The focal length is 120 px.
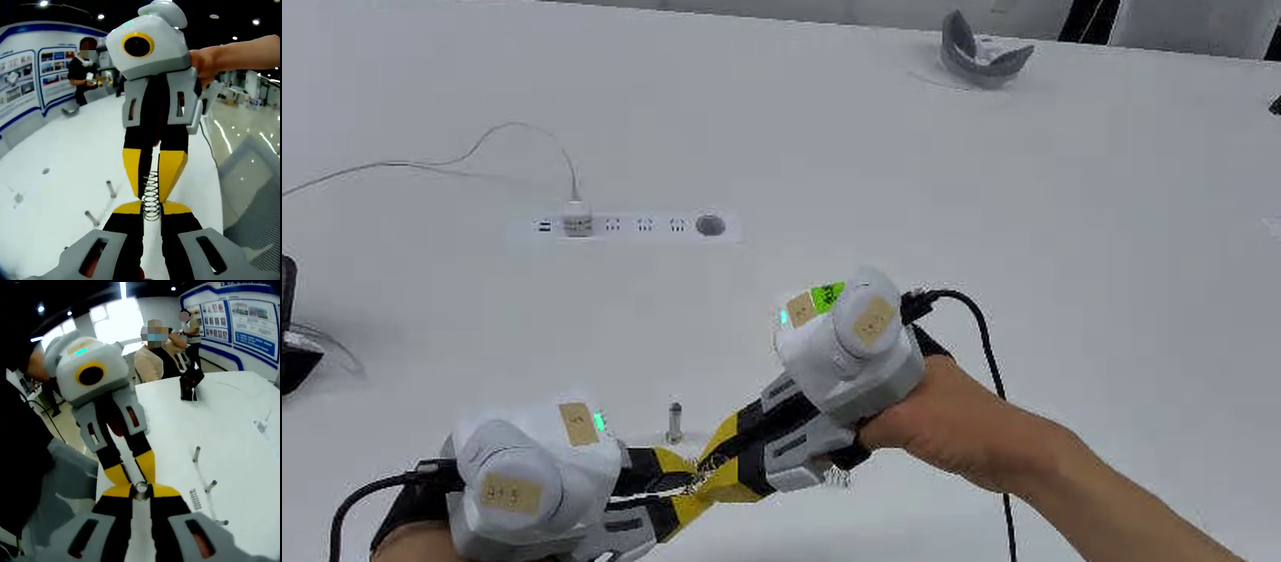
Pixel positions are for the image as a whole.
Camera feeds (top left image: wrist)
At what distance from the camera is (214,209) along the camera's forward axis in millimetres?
230

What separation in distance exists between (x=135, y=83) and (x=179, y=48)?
6.3cm

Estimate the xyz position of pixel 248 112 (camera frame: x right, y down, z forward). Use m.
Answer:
(4.479, -1.184, 3.610)

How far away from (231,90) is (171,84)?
610.1 centimetres

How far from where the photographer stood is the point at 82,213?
0.247m

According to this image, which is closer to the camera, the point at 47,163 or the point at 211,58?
the point at 211,58

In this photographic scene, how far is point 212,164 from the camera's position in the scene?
37.0 centimetres

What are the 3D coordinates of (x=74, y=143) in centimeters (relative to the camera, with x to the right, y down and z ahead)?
(-31.7, 1.7, 53.8)

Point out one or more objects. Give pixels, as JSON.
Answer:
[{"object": "coiled silver wire spring", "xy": [151, 196]}]

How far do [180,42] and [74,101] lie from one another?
276.1 cm

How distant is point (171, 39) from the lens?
7.5 centimetres

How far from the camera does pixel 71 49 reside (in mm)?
1745

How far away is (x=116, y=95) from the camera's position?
150.1 centimetres

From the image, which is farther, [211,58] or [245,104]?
[245,104]

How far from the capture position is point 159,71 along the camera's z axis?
0.364 ft

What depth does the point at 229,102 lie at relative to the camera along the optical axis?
168.69 inches

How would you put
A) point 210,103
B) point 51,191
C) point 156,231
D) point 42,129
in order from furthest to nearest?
point 210,103
point 42,129
point 51,191
point 156,231

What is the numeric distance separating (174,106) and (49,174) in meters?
0.473
